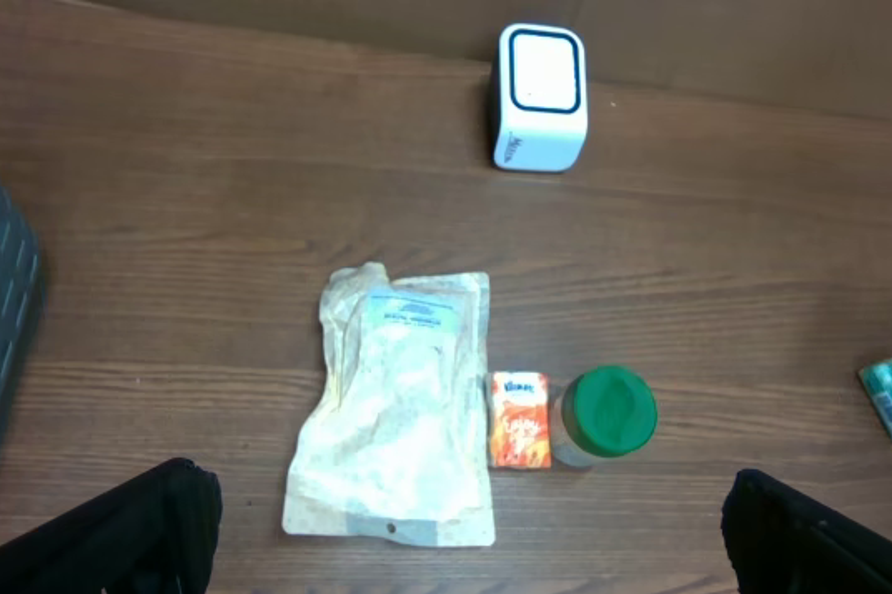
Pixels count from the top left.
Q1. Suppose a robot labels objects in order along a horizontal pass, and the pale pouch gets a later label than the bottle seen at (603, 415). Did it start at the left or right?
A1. right

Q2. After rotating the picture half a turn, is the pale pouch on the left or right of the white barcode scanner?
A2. right

